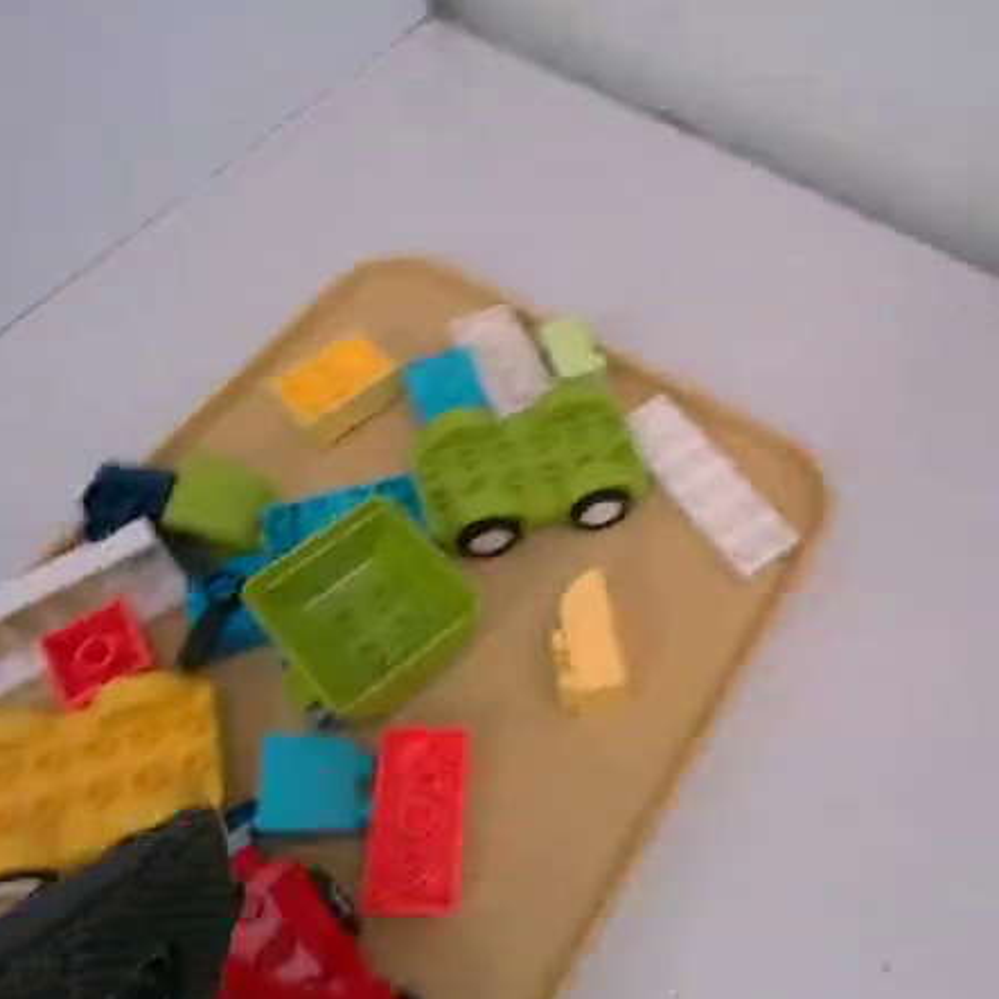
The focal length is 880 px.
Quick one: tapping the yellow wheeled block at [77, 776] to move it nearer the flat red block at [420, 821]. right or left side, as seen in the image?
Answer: Left.
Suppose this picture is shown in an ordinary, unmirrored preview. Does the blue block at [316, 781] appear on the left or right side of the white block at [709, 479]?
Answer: Left.
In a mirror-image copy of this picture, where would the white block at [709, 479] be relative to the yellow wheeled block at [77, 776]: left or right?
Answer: Left.
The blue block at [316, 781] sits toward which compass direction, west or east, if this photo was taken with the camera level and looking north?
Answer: West.
